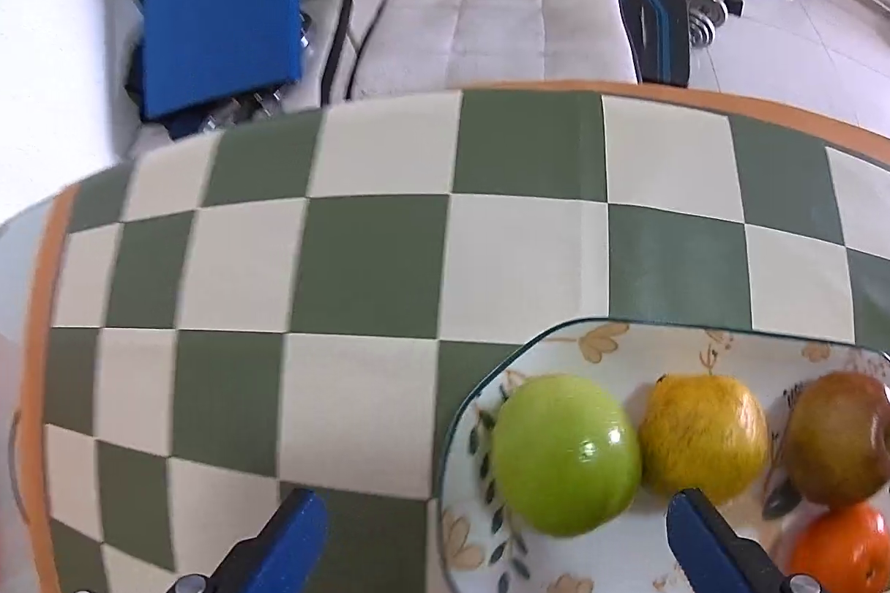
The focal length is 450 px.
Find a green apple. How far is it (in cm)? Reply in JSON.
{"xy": [565, 453], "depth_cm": 14.4}
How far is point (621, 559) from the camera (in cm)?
18.7
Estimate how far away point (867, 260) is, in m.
0.203
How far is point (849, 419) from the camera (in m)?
0.140
